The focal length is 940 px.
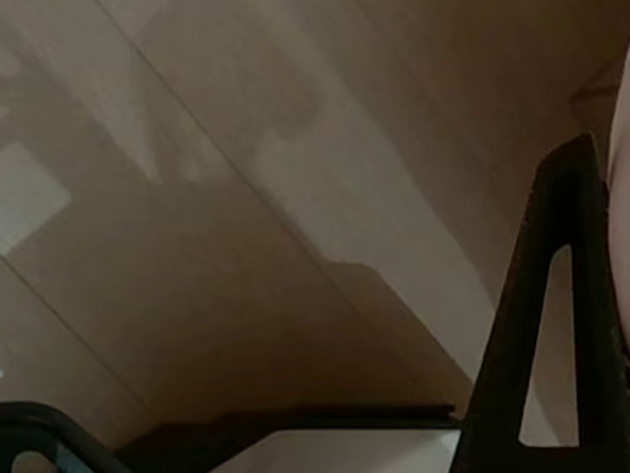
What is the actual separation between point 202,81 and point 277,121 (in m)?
0.077

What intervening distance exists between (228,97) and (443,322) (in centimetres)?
30.9

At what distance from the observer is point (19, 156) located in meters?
0.892

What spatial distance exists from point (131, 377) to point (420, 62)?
40.2cm

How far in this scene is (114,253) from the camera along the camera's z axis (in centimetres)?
91.2

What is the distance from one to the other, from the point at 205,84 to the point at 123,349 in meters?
0.254

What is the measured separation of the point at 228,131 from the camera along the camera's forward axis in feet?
3.020

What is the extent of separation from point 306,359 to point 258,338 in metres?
0.051

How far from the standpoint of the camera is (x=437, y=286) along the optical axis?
96.8cm

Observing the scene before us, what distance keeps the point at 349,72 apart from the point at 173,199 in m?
0.204

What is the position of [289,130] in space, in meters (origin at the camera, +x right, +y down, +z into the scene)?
(-0.022, -0.102, 0.930)

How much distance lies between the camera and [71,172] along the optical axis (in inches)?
35.46

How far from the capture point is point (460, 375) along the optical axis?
38.60 inches

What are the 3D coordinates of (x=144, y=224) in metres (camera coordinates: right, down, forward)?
(-0.149, -0.012, 0.915)

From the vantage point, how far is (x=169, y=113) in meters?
0.911

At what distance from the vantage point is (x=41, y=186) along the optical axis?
0.897 m

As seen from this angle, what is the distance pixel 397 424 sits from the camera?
0.708 meters

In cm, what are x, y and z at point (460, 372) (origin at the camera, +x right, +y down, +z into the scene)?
(15.2, 14.2, 98.0)
